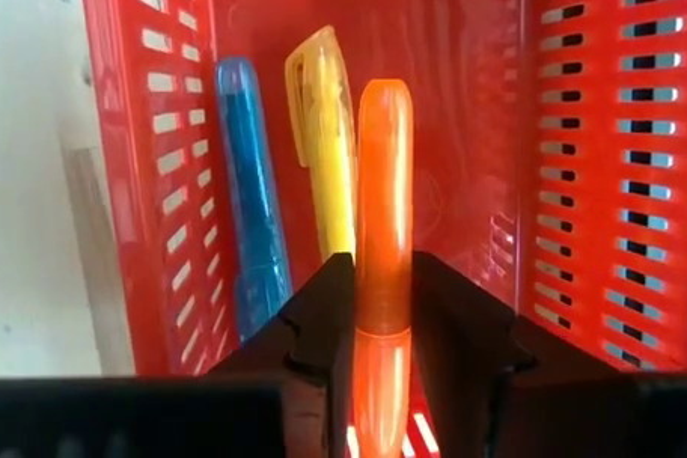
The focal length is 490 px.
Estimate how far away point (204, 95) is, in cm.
11.7
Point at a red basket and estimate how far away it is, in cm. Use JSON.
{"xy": [601, 187], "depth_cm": 12.6}
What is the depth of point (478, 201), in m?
0.145
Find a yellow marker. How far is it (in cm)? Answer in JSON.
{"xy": [323, 142], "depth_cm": 11.7}
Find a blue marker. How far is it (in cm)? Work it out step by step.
Location: (250, 195)
Endpoints: (232, 200), (277, 196)
Size in pixels = √((277 − 232)² + (200 − 196)²) = 45 px
True size ≈ 1.1 cm
Distance = focal length × true size / size in pixels = 490 × 1.1 / 45 = 12.0 cm
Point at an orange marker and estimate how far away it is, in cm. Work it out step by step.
Location: (384, 202)
Endpoints: (357, 268), (410, 269)
Size in pixels = √((410 − 357)² + (269 − 268)²) = 53 px
True size ≈ 1.0 cm
Distance = focal length × true size / size in pixels = 490 × 1.0 / 53 = 9.2 cm
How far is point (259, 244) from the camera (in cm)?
12.3
